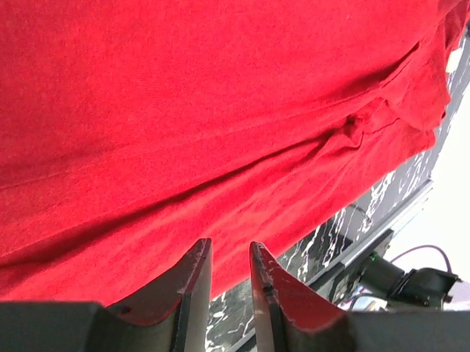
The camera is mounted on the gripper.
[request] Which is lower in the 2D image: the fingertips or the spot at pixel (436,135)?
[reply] the fingertips
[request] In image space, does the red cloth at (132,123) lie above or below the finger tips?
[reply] above
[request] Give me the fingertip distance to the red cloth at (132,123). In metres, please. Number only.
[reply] 0.077
